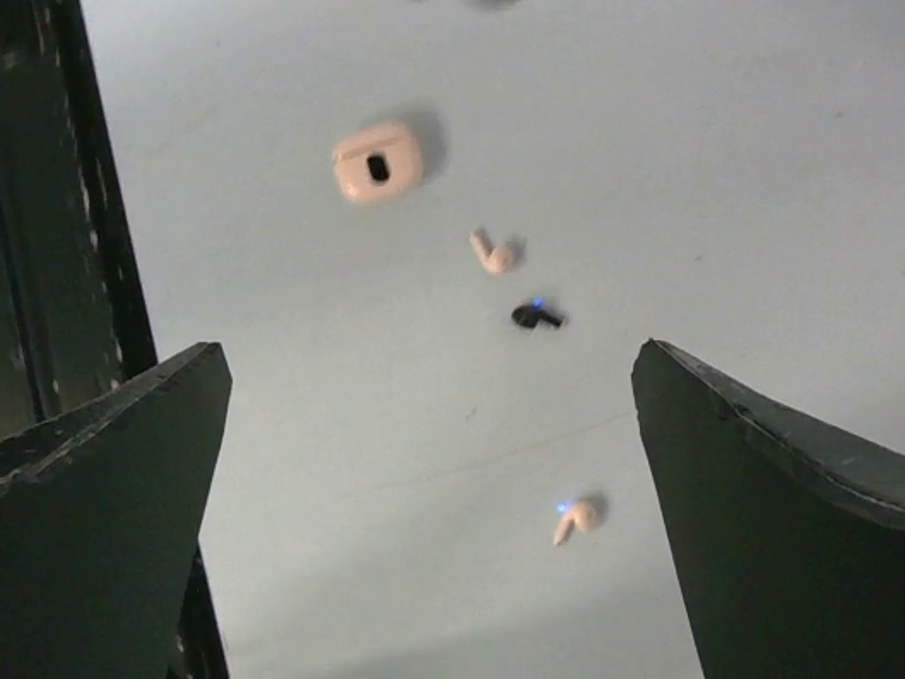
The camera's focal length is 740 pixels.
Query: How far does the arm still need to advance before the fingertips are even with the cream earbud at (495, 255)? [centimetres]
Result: Approx. 21 centimetres
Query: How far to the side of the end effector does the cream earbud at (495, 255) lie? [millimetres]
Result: Right by 38 millimetres
